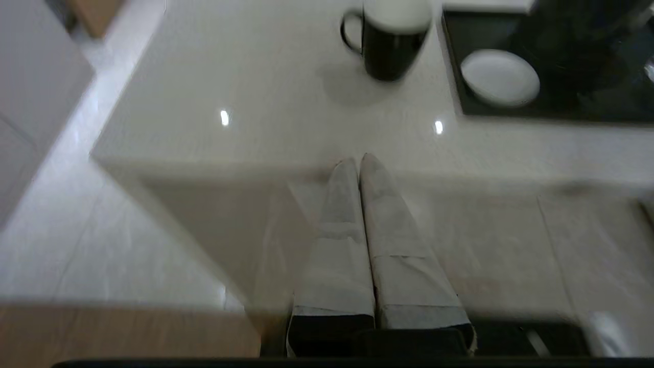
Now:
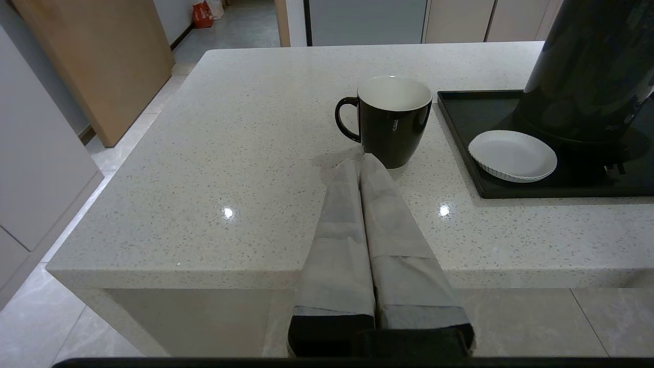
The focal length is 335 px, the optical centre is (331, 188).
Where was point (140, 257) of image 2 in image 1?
[166, 150]
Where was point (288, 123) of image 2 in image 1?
[293, 30]
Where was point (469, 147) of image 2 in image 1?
[461, 66]
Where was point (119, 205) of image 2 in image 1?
[140, 103]
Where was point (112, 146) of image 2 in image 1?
[98, 37]
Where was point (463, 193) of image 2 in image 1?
[449, 108]
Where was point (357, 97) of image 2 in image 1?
[363, 12]
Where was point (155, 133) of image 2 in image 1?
[162, 32]
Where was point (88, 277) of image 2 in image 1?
[123, 165]
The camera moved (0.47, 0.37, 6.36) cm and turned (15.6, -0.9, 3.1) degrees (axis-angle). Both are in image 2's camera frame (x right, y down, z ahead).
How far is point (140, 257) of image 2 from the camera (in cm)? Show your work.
Match in image 1: (166, 150)
Lens distortion: small
Without the rotation = (166, 150) rotated by (-15.6, 0.9, -3.1) degrees = (172, 251)
Shift in x = 172 − 140 = 32 px
Pixels from centre = 172 − 331 = -159 px
Depth = (focal length × move right − pixels from centre × move ahead) / shift = (335 × 0.47 − (-159) × 6.36) / 32 = (157.45 − (-1011.24)) / 32 = 1168.69 / 32 = 36.5 cm
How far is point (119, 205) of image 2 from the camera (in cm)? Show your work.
Match in image 1: (140, 103)
Lens distortion: small
Without the rotation = (140, 103) rotated by (-15.6, 0.9, -3.1) degrees = (150, 206)
Shift in x = 150 − 119 = 31 px
Pixels from centre = 150 − 331 = -181 px
Depth = (focal length × move right − pixels from centre × move ahead) / shift = (335 × 0.47 − (-181) × 6.36) / 31 = (157.45 − (-1151.16)) / 31 = 1308.61 / 31 = 42.2 cm
